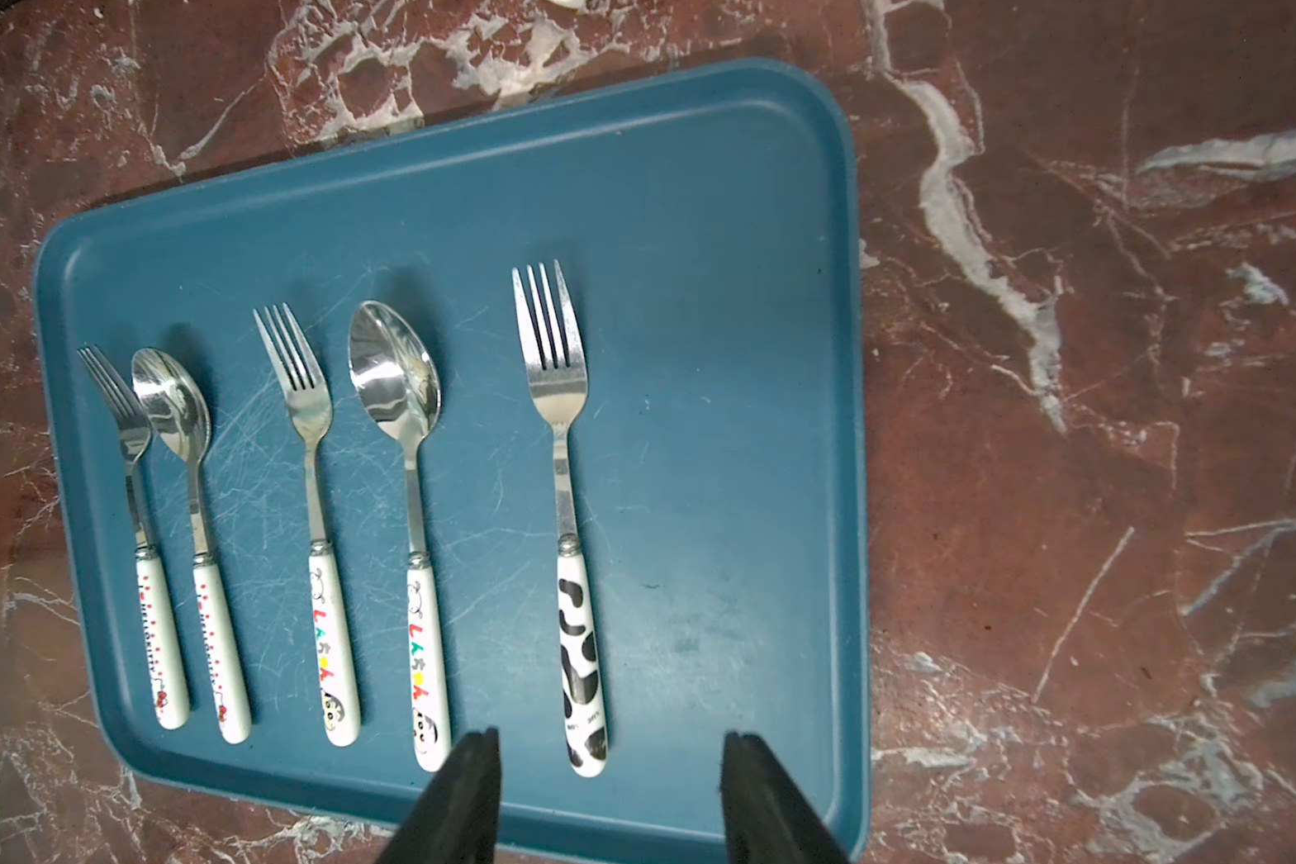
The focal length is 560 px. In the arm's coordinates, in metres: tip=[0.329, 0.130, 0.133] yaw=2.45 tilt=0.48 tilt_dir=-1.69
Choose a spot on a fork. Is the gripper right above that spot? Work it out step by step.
Fork: pixel (549, 331)
Spot straight below the gripper: (694, 574)
Gap right in the image ≈ -0.055 m
Gap up in the image ≈ 0.083 m
Image right, in the arm's axes = (cos(yaw), sin(yaw)) = (cos(2.45), sin(2.45)) = (-0.770, 0.638)
Image up, in the arm's axes = (-sin(yaw), cos(yaw)) = (-0.638, -0.770)
Move = gap right × image right + gap up × image up = -0.055 × (-0.770, 0.638) + 0.083 × (-0.638, -0.770) = (-0.011, -0.099) m
New position = tip + move = (0.329, 0.130) + (-0.011, -0.099) = (0.318, 0.031) m
Length of the move = √((-0.011)² + (-0.099)²) = 0.100 m
Lined up (within 0.02 m)? 0.100 ≥ 0.02, so no
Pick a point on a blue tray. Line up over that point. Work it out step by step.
Blue tray: pixel (681, 182)
Spot straight below the gripper: (694, 574)
Gap right in the image ≈ -0.006 m
Gap up in the image ≈ 0.129 m
Image right, in the arm's axes = (cos(yaw), sin(yaw)) = (cos(2.45), sin(2.45)) = (-0.770, 0.638)
Image up, in the arm's axes = (-sin(yaw), cos(yaw)) = (-0.638, -0.770)
Move = gap right × image right + gap up × image up = -0.006 × (-0.770, 0.638) + 0.129 × (-0.638, -0.770) = (-0.078, -0.103) m
New position = tip + move = (0.329, 0.130) + (-0.078, -0.103) = (0.251, 0.027) m
Length of the move = √((-0.078)² + (-0.103)²) = 0.129 m
Lined up before moving (within 0.02 m)? 0.129 ≥ 0.02, so no
